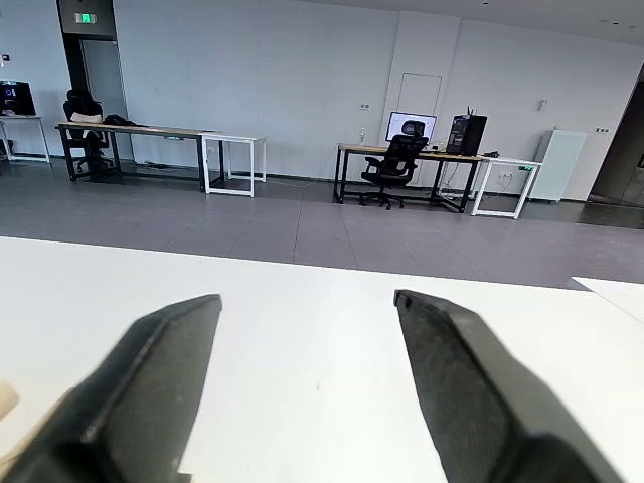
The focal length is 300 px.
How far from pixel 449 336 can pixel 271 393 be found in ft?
0.575

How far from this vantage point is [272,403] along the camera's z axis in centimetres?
20.7

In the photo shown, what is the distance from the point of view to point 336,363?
0.796 feet

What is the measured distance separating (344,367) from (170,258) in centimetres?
27.0

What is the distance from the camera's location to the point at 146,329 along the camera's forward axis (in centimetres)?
6.6

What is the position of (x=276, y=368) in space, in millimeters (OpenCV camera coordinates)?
(-33, 80, 235)

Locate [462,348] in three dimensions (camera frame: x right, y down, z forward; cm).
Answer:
(3.0, 1.8, 6.4)

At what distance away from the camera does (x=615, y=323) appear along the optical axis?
0.338m

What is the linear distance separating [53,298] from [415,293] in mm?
345

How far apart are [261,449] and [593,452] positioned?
0.172 meters

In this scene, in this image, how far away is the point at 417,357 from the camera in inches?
3.43

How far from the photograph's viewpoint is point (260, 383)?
0.723ft

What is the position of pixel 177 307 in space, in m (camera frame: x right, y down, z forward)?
(-0.036, 0.011, 0.078)

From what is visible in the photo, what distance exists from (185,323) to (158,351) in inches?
0.47

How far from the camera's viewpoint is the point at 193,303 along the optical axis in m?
0.085

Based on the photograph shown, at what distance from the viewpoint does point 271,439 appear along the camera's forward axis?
0.185 metres

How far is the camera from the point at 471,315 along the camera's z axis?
0.230 feet
